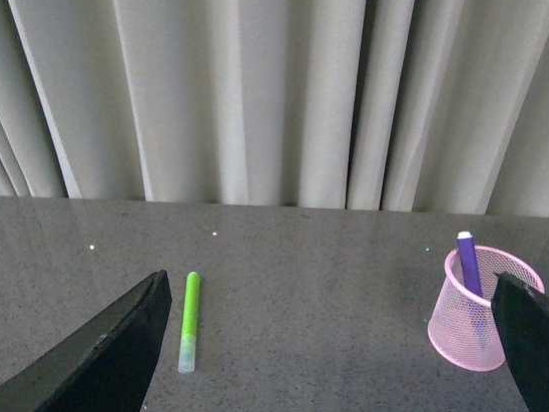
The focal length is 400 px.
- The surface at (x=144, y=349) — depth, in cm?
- I'd say 8.7 centimeters.
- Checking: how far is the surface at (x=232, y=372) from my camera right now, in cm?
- Depth: 39.2 centimeters.
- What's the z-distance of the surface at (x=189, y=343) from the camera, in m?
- That's 0.408 meters.
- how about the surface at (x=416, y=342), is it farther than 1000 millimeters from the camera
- no
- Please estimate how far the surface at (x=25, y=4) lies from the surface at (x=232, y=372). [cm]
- About 49.1 centimeters, straight-line.
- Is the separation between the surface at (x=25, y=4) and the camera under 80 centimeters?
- yes
